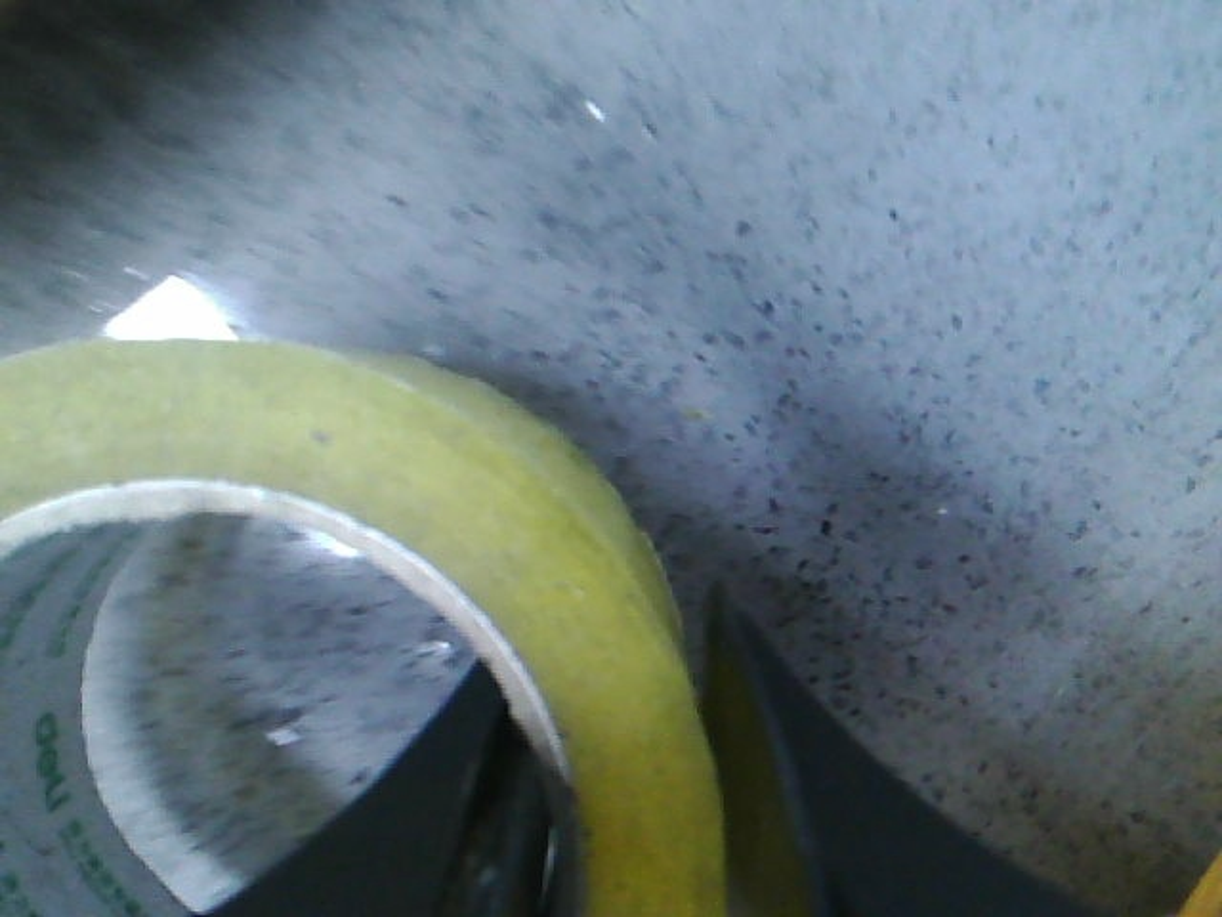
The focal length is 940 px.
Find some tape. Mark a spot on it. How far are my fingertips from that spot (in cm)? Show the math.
Where the fingertips would meet: pixel (629, 694), depth: about 11.7 cm
Tape: pixel (405, 459), depth: about 9.3 cm
Ahead = object depth - fingertip depth = 9.3 - 11.7 = -2.4 cm
Right of the fingertips: about -2.3 cm
Down from the fingertips: about -3.0 cm
Straight-line distance = sqrt(ahead^2 + right^2 + down^2) = sqrt((-2.4)^2 + (-2.3)^2 + (-3.0)^2) = 4.5 cm
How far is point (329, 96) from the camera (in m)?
0.173
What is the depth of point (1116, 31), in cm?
18.5
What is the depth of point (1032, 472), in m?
0.186
